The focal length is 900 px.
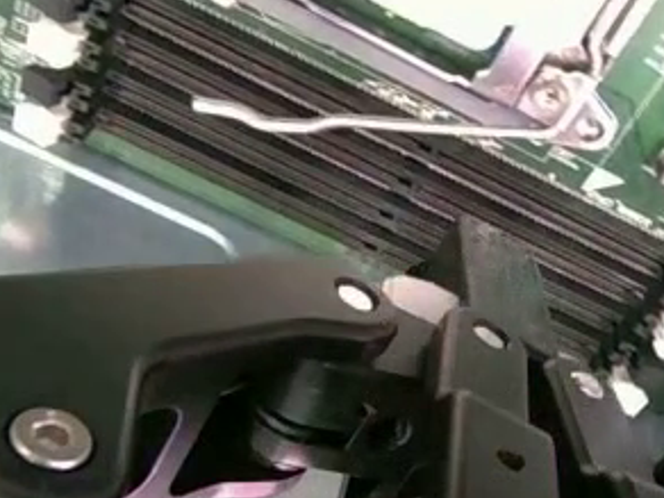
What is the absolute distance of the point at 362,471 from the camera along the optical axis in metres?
0.114

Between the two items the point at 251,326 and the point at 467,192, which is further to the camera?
the point at 467,192

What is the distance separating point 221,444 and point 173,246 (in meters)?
0.111

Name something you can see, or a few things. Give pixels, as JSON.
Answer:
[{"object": "thin bent wire lever", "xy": [349, 123]}]

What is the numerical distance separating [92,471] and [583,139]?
0.146 metres

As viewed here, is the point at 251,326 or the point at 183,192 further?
the point at 183,192

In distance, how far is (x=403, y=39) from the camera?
18.5 centimetres

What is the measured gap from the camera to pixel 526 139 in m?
0.196

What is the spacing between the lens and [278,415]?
112 millimetres

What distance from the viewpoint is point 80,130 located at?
8.19 inches

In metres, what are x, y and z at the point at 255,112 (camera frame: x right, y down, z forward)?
(-0.016, -0.030, 0.206)

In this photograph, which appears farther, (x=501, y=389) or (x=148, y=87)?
(x=148, y=87)

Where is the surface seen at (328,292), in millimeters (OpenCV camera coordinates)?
(0, 6, 116)

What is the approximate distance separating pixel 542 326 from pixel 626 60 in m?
0.072

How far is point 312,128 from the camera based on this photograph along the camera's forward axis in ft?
0.670

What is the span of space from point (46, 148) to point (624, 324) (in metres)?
0.143

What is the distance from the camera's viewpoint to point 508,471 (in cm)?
9.0

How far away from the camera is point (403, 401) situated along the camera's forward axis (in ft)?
0.377
